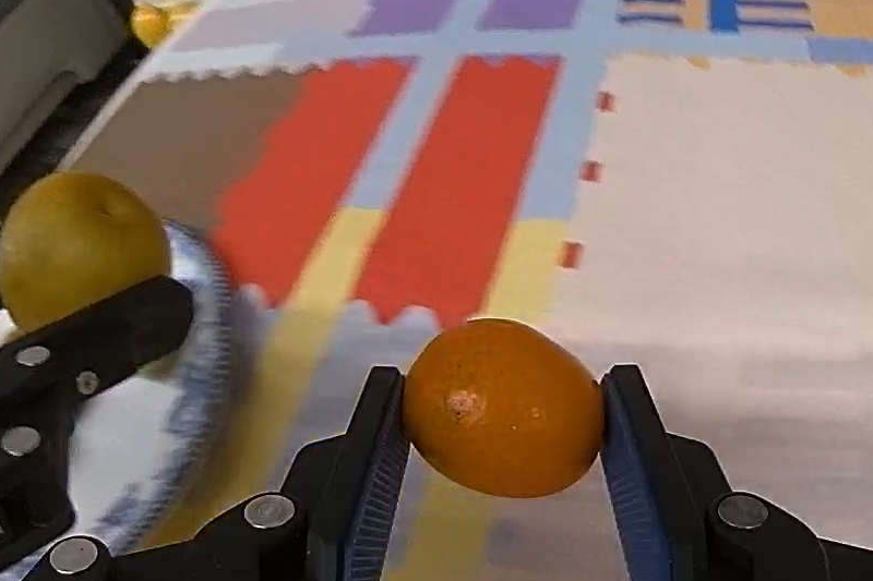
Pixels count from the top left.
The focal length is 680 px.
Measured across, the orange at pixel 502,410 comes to 3.4 cm.
